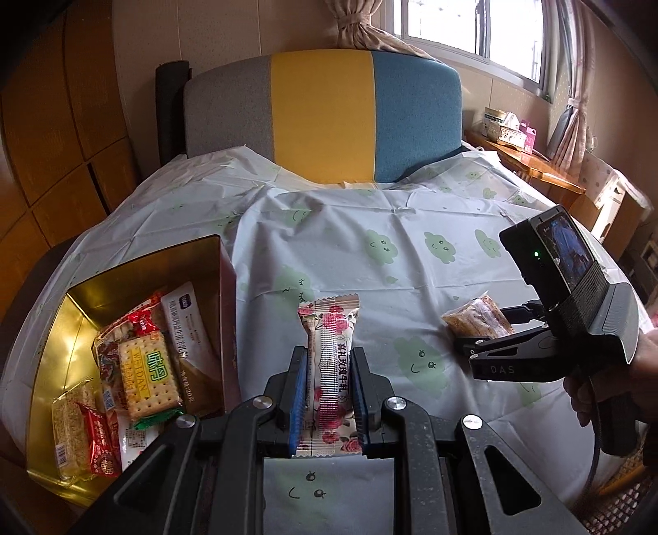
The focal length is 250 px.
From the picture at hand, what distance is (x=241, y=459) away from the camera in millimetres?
52

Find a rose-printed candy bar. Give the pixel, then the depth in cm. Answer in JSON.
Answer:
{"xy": [329, 362], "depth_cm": 11.2}

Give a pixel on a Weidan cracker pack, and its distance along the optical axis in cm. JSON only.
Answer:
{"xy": [150, 377], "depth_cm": 16.4}

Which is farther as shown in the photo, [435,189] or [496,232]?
[435,189]

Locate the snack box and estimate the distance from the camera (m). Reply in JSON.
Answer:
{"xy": [123, 288], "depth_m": 0.262}

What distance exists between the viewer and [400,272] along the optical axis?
294 mm

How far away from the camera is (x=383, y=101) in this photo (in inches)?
28.17

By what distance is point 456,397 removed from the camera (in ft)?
0.610

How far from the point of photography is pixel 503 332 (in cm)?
20.7

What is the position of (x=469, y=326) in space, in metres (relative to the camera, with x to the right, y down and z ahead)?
(0.138, 0.037, 0.217)

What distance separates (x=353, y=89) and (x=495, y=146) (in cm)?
64.2

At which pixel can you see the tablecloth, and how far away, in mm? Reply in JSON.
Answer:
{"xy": [350, 255], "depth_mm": 311}

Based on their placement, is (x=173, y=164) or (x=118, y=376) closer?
(x=118, y=376)

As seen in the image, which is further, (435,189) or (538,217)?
(435,189)

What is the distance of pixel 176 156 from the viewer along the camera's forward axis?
80.5 cm

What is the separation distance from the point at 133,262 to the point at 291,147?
75.5 cm

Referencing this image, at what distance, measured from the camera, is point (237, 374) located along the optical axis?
0.632 ft

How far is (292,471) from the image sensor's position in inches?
5.80

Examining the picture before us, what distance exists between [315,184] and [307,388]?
0.828 metres

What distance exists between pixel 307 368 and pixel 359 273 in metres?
0.195

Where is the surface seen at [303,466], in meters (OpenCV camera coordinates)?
(-0.017, 0.130, 0.150)
